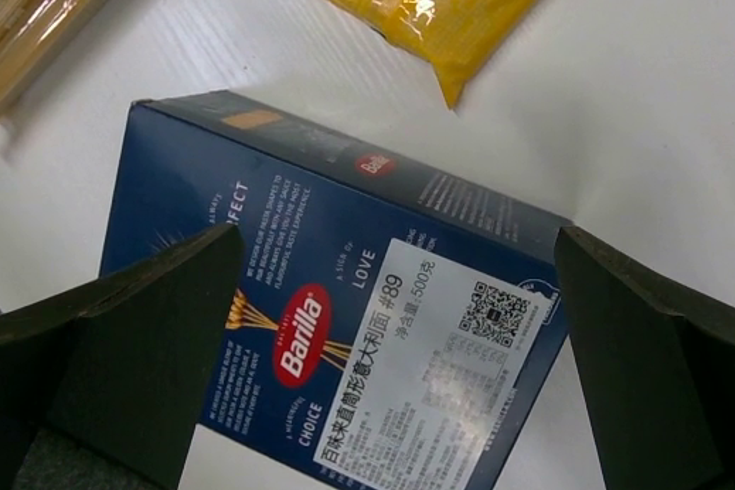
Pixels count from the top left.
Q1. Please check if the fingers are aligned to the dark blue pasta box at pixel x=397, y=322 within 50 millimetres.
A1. no

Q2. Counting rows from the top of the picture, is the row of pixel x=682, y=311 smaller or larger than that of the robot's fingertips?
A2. larger

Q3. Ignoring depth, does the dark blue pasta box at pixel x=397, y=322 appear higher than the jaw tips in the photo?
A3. no

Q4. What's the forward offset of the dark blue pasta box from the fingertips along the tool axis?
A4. 13 millimetres

